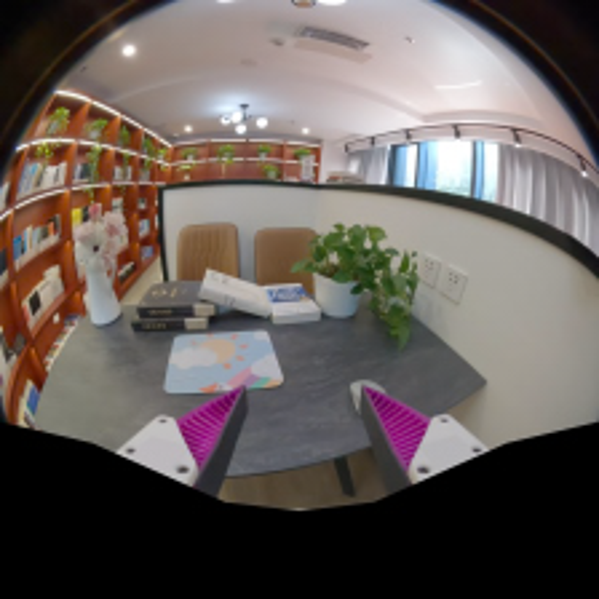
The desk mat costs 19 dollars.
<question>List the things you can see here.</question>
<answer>There are books, a potted plant, a white vase with pink flowers, a patterned mat, a grey desk, two brown chairs, bookshelves, wall sockets and curtains.</answer>
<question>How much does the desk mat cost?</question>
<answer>The desk mat costs 19 dollars.</answer>
<question>Which one is closer up, the light mat near [225, 356] or the point at [215, 290]? Answer in a sentence.</question>
<answer>From the camera's viewpoint, the closer of the light mat near [225, 356] and the point at [215, 290] is the light mat near [225, 356].</answer>
<question>I need to know if the grey table near [322, 402] is closer than 1m to the camera.</question>
<answer>Yes</answer>
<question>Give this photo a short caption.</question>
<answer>Grey desk in a book-lined room</answer>
<question>the single book near [287, 303] further than 1.5m from cam</question>
<answer>No</answer>
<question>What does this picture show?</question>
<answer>A wide-angle view from a gripper shows a grey desk with books, a leafy plant, a vase and a patterned mat, in a room lined with bookshelves.</answer>
